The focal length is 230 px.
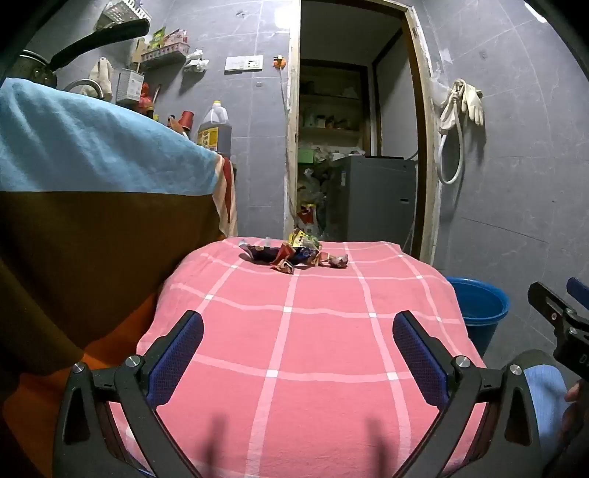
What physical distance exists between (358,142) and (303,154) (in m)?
0.612

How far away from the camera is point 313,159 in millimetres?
1966

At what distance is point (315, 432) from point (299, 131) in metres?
2.281

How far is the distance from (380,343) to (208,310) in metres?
0.201

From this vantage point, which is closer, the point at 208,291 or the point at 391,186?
the point at 208,291

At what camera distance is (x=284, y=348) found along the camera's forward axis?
0.208 m

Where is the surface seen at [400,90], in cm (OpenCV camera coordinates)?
(83.4, -125.4, 133.1)

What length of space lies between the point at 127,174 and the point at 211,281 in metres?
0.192

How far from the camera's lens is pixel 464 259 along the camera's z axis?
2.868 ft

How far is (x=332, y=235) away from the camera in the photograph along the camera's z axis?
1.654 meters

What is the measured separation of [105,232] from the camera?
184 mm

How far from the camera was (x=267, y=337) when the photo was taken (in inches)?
8.74

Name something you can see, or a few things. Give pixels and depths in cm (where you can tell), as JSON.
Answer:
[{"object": "light blue towel", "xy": [92, 146]}, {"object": "pink checked cloth", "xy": [313, 349], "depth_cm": 20.7}, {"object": "bucket", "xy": [482, 305], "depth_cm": 46.3}]

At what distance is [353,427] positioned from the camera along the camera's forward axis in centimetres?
12.1

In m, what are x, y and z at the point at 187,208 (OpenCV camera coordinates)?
(-0.219, -0.079, 0.417)

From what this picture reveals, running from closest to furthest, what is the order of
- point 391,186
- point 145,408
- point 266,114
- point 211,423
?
point 145,408
point 211,423
point 266,114
point 391,186

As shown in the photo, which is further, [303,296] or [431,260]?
[431,260]

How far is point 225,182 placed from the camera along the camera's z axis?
26.43 inches
